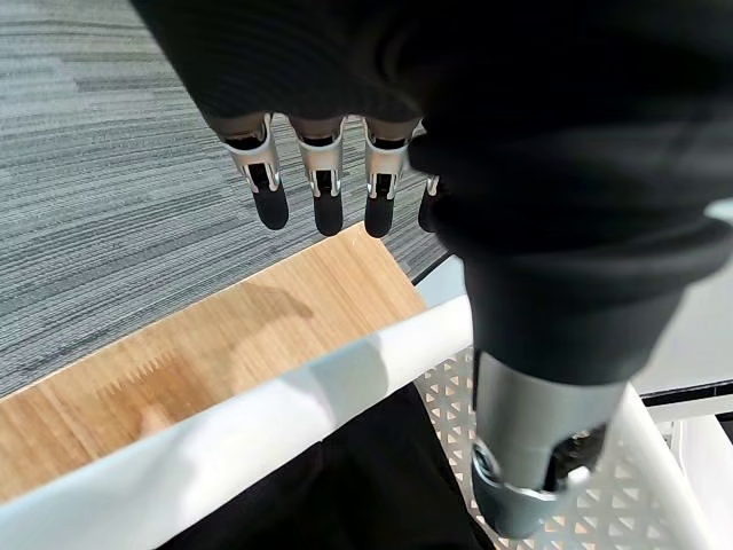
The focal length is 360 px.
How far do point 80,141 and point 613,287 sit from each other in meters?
0.867

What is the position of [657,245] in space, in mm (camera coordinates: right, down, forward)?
(42, -8, 52)

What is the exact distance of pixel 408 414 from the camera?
259 millimetres

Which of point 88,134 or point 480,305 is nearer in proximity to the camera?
point 480,305

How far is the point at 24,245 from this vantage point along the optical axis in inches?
21.11

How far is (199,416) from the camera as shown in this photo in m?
0.119

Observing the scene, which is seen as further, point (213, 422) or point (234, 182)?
point (234, 182)

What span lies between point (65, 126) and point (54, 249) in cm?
25.7

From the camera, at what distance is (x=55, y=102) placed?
649 millimetres

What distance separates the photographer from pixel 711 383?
0.814 feet

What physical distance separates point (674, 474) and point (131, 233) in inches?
30.03

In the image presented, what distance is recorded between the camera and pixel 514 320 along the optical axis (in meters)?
0.065

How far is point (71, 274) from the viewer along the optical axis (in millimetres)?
557

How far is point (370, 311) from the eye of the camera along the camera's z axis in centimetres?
31.4

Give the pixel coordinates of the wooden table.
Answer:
(172, 367)

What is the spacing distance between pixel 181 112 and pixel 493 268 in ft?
3.080

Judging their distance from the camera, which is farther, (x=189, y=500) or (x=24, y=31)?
(x=24, y=31)

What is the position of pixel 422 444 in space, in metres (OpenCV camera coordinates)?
(0.036, 0.103, 0.252)
